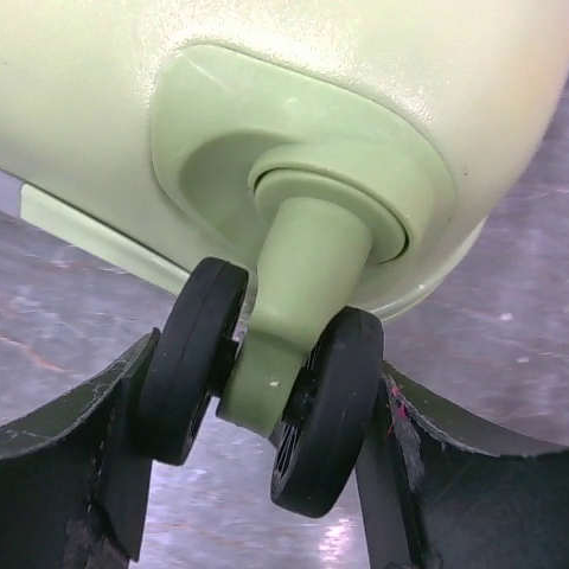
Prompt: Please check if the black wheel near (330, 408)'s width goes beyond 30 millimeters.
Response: no

